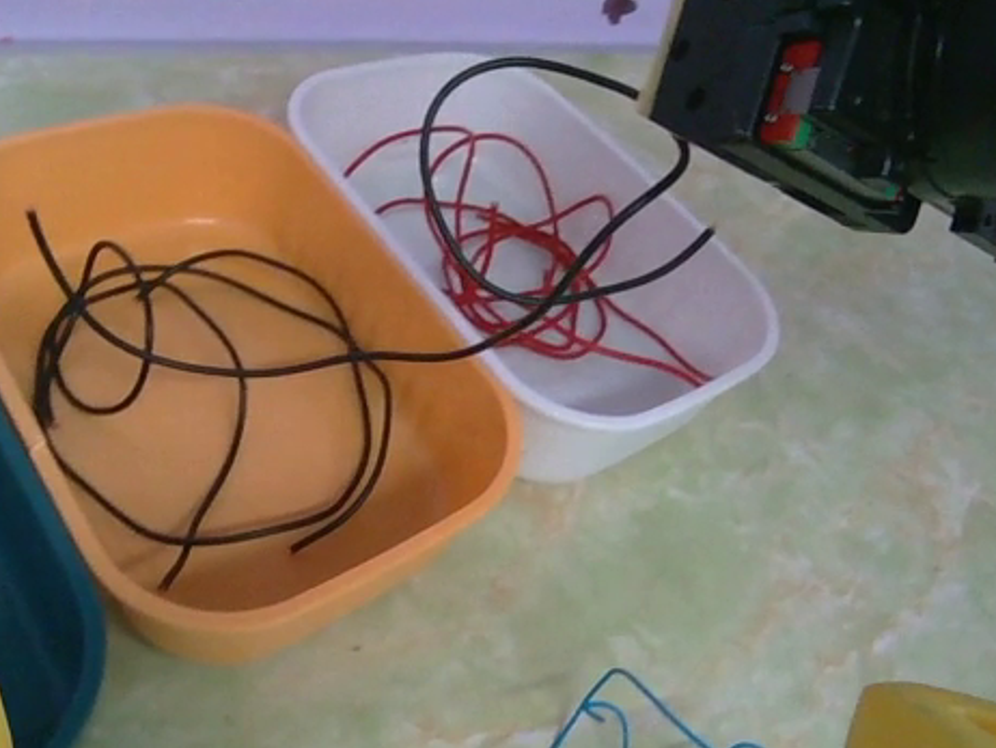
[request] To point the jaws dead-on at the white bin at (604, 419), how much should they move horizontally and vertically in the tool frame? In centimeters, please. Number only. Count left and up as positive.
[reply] [-6.7, -9.0]
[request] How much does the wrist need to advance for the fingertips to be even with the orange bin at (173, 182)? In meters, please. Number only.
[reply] 0.337
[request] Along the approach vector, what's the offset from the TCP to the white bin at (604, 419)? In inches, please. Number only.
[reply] 8.4
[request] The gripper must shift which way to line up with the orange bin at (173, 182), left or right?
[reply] left
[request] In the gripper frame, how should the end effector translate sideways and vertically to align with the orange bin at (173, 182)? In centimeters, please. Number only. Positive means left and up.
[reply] [12.5, -3.2]
